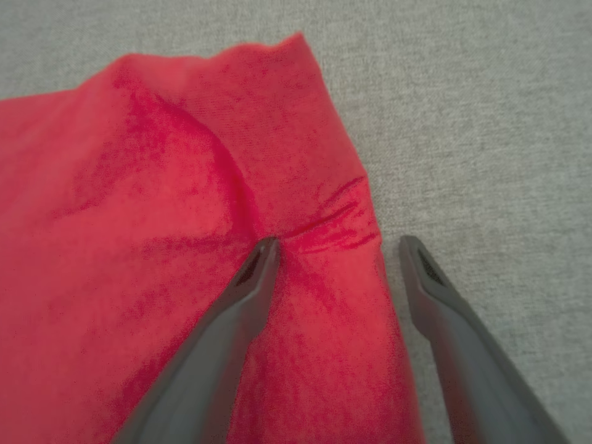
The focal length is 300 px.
**Question:** Estimate depth: pixel x=119, y=289.
A) 8 cm
B) 17 cm
C) 25 cm
D) 11 cm
**Answer:** D

**Question:** Find the distance between pixel x=320, y=21 and the camera.
A) 12 cm
B) 8 cm
C) 5 cm
D) 3 cm
**Answer:** A

**Question:** Let me check the distance from pixel x=272, y=377 to pixel x=499, y=61.
A) 23 cm
B) 13 cm
**Answer:** B

**Question:** If I drew a straight line from pixel x=589, y=337 to pixel x=320, y=21, how long would it be?
A) 14 cm
B) 3 cm
C) 8 cm
D) 5 cm
**Answer:** A

